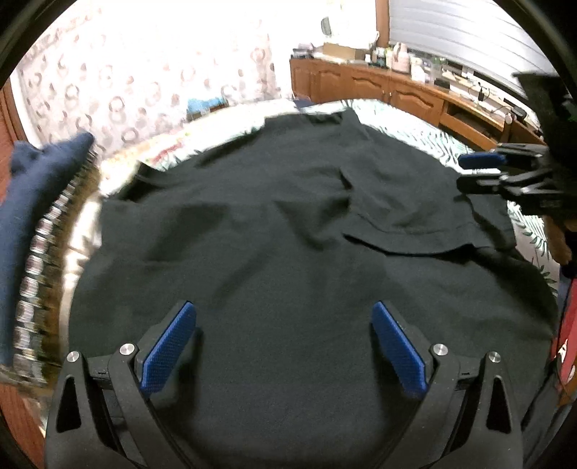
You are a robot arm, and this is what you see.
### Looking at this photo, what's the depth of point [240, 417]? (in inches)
Roughly 3.2 in from the viewpoint.

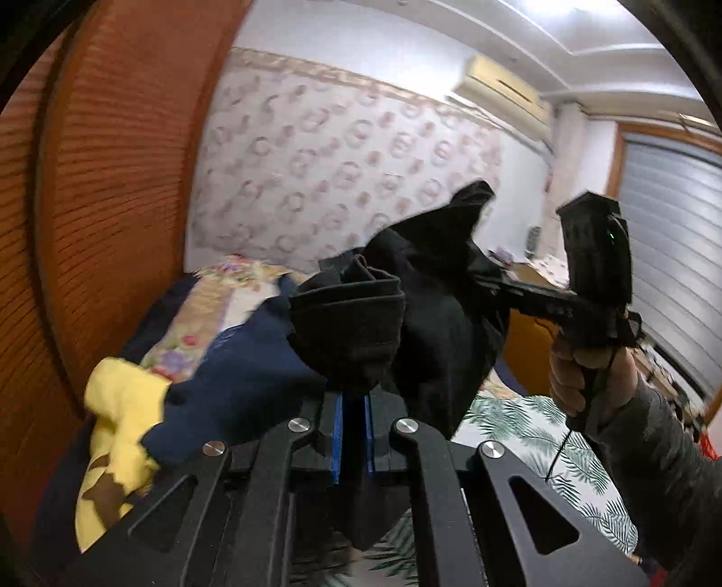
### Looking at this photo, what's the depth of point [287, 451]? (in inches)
Roughly 2.6 in from the viewpoint.

